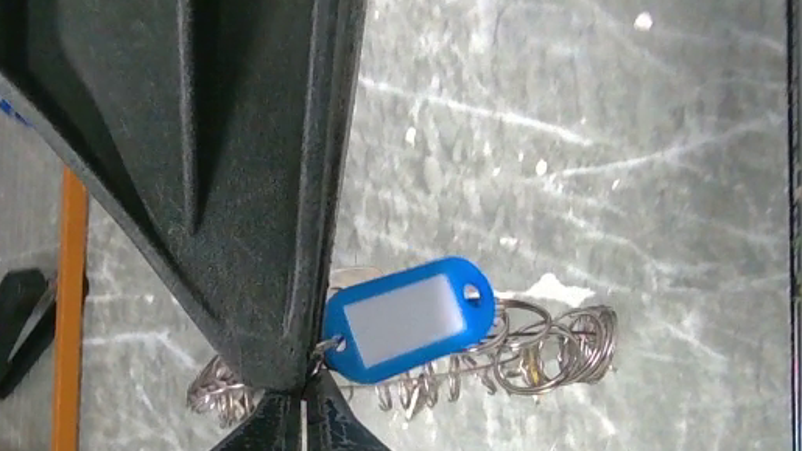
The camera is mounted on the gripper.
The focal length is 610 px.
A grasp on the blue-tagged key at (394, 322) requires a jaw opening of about 2.2 centimeters.
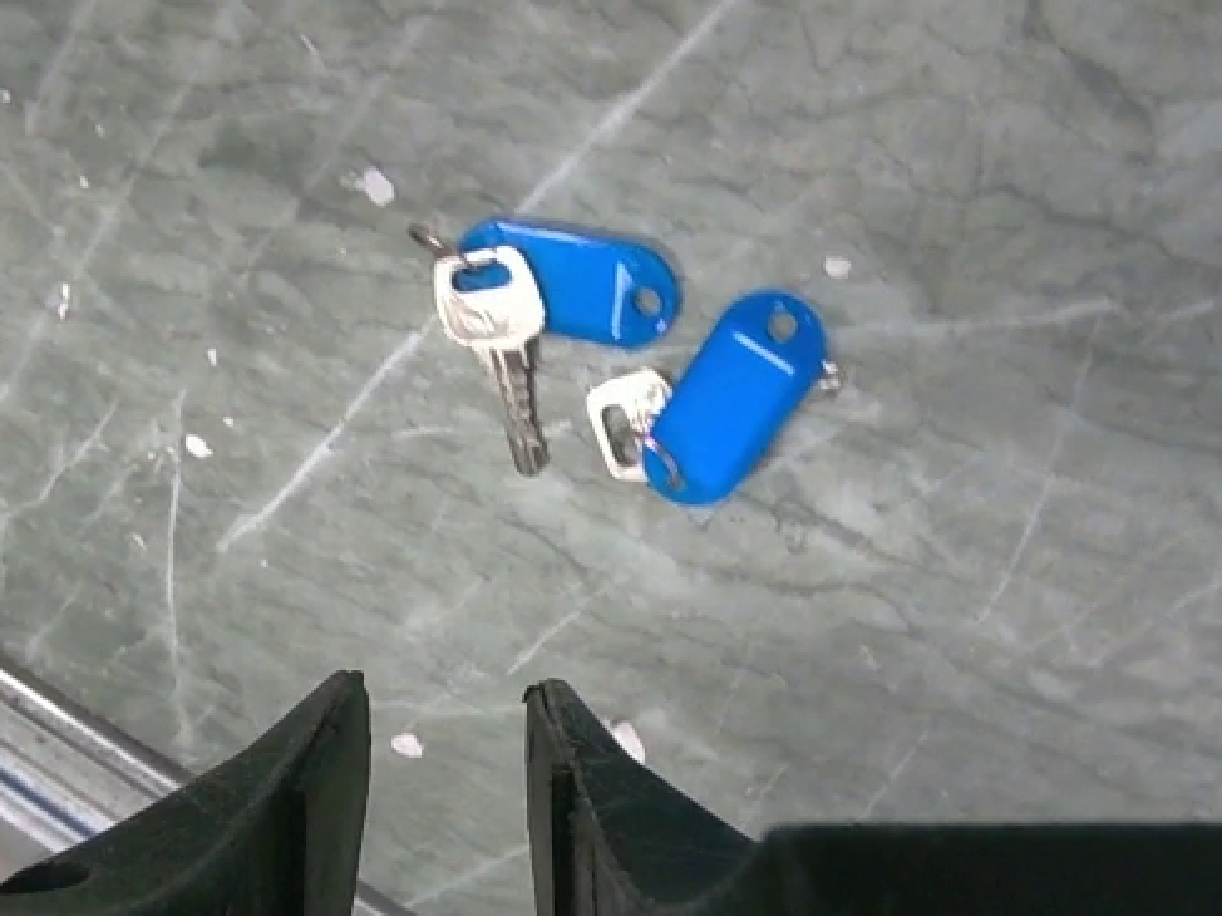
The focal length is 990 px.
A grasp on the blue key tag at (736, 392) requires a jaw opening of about 2.3 centimeters.
